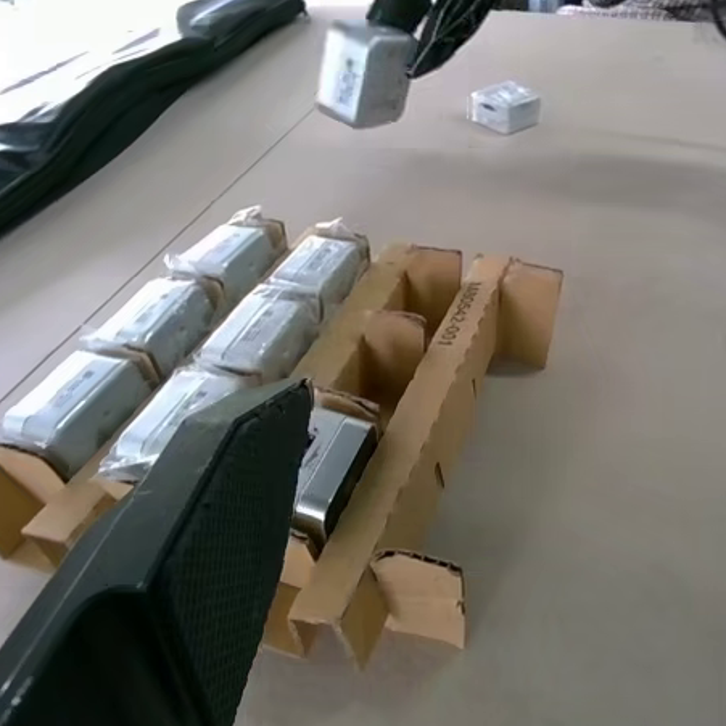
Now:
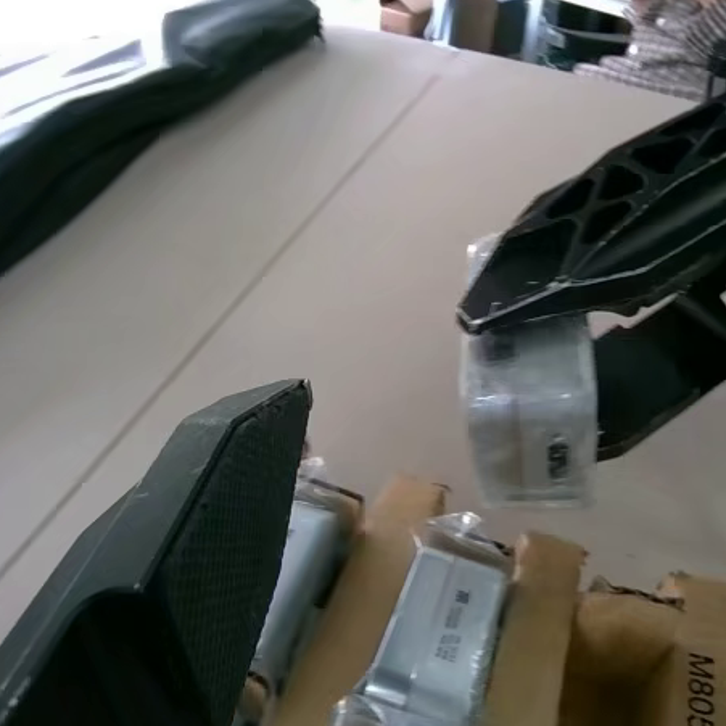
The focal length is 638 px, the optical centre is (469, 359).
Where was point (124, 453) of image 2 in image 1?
[162, 259]
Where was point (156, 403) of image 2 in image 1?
[181, 235]
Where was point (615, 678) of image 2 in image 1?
[430, 303]
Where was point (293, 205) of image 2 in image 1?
[278, 124]
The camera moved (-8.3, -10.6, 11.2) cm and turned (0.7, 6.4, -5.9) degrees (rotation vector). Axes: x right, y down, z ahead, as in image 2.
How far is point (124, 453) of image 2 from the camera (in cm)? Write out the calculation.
Same point in image 1: (162, 259)
Lens distortion: small
With the camera's turn undone = (162, 259) rotated by (-0.7, -6.4, 5.9) degrees = (82, 224)
Shift in y = 224 − 453 = -229 px
Pixels from centre = 224 − 359 = -135 px
Depth = (focal length × move down − pixels from centre × move ahead) / shift = (638 × (-10.6) − (-135) × 11.2) / (-229) = (-6762.8 − (-1512)) / (-229) = -5250.8 / (-229) = 22.9 cm
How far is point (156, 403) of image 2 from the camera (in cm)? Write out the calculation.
Same point in image 1: (181, 235)
Lens distortion: small
With the camera's turn undone = (181, 235) rotated by (-0.7, -6.4, 5.9) degrees = (106, 202)
Shift in y = 202 − 403 = -201 px
Pixels from centre = 202 − 359 = -157 px
Depth = (focal length × move down − pixels from centre × move ahead) / shift = (638 × (-10.6) − (-157) × 11.2) / (-201) = (-6762.8 − (-1758.4)) / (-201) = -5004.4 / (-201) = 24.9 cm
